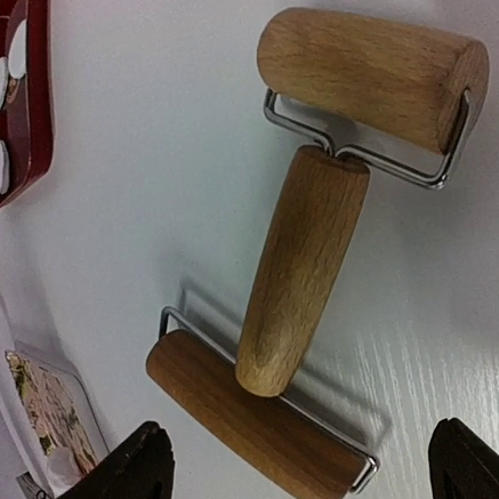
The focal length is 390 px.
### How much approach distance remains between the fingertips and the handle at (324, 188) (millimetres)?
47 mm

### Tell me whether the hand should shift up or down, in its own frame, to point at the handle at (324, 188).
up

